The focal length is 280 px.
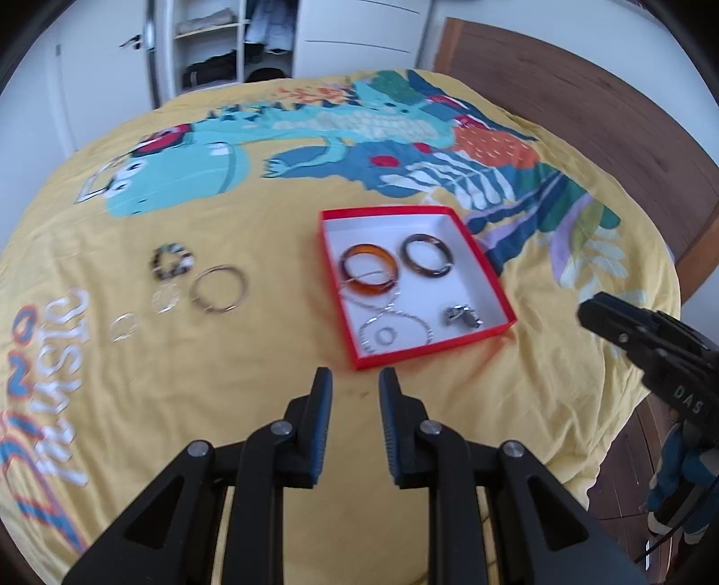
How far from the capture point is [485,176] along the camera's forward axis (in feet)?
1.743

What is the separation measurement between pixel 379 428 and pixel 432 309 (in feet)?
0.519

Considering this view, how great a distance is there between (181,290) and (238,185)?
22.1cm

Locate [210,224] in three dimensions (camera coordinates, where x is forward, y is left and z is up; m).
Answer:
(0.354, 0.214, 0.116)

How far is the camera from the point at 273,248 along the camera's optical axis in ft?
1.136

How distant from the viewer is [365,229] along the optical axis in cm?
38.2

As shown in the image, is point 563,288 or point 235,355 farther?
point 563,288

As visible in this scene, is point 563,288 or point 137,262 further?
point 563,288

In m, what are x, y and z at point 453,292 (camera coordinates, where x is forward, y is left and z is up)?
(0.348, -0.128, 0.015)

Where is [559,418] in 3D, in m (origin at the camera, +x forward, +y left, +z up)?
(0.258, -0.259, -0.146)

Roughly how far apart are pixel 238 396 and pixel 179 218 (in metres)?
0.297

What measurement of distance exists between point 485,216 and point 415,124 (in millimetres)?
427

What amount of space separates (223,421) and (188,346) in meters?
0.095

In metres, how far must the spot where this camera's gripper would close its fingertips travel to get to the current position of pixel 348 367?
0.147

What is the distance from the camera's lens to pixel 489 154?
56.3 centimetres

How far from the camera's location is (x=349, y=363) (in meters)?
0.277

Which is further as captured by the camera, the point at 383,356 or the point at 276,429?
the point at 383,356

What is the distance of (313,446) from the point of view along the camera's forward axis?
70mm

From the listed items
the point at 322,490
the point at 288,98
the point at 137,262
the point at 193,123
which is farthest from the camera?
the point at 288,98

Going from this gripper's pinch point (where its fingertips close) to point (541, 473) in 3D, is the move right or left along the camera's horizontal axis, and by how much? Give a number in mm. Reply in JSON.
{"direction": "right", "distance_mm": 50}

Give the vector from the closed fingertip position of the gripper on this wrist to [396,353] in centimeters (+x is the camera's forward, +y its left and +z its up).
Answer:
(12.9, -3.9, -1.3)

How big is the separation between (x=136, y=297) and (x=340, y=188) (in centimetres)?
35.3

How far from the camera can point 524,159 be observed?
519mm

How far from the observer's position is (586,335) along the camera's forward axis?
332 mm

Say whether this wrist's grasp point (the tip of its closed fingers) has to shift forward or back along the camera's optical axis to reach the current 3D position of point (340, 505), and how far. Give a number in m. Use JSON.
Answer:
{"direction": "forward", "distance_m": 0.067}

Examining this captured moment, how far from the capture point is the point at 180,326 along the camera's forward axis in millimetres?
272

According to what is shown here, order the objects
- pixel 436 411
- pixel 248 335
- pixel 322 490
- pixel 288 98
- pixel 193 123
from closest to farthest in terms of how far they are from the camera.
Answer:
1. pixel 322 490
2. pixel 436 411
3. pixel 248 335
4. pixel 193 123
5. pixel 288 98
